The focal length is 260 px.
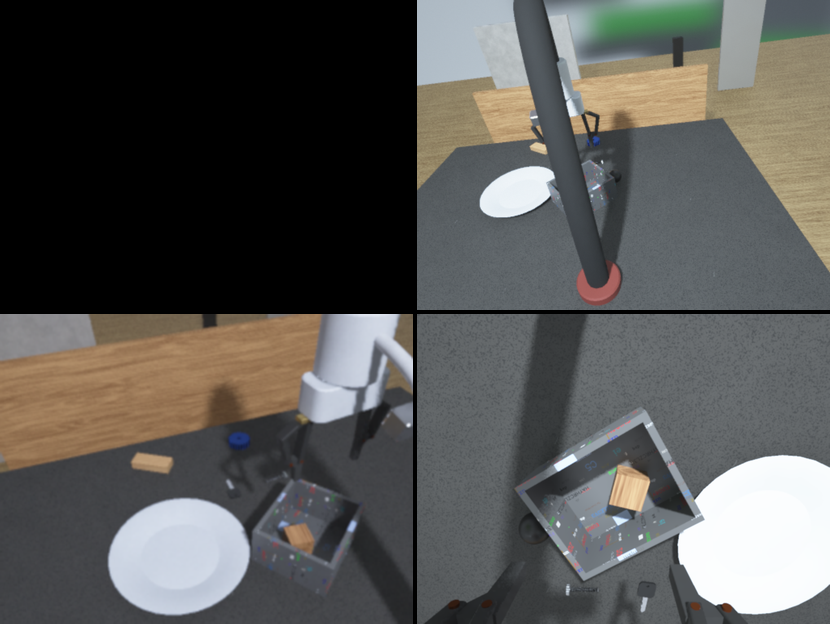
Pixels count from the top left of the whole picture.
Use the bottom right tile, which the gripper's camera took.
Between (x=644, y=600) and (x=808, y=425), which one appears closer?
(x=808, y=425)

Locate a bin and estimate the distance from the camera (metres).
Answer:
[588,491], 0.322 metres

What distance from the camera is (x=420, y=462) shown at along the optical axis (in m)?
0.313

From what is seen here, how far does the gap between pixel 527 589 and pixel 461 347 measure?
31.9 centimetres

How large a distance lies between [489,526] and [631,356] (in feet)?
0.907

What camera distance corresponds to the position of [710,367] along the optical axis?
28.4 cm

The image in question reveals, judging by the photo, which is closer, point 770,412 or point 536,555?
point 770,412

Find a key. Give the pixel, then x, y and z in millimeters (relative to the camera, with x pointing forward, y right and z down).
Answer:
(646,592), at (366, 33, 176)

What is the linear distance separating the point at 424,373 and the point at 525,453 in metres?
0.135

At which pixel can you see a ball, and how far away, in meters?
[532, 529], 0.297 meters

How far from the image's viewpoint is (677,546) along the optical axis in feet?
1.145

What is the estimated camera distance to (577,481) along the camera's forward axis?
1.042 feet

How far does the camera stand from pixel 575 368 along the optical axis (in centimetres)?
28.3

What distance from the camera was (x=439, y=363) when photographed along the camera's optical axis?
0.281 metres

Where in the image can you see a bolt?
(579, 589)

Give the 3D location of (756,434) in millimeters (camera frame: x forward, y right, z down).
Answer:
(305, 157, -41)

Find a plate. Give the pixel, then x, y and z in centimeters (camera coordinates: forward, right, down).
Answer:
[762,535], at (34.0, 18.3, 8.8)

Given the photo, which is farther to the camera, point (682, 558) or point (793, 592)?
point (793, 592)

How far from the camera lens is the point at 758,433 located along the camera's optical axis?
1.000ft

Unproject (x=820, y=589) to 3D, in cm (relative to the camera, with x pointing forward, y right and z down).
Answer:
(34.6, 26.5, 16.2)

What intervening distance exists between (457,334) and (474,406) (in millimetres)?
74

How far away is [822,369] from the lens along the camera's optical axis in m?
0.285

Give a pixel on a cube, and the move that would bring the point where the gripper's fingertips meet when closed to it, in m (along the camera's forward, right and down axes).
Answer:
(629, 487), offset (0.124, 0.022, -0.041)
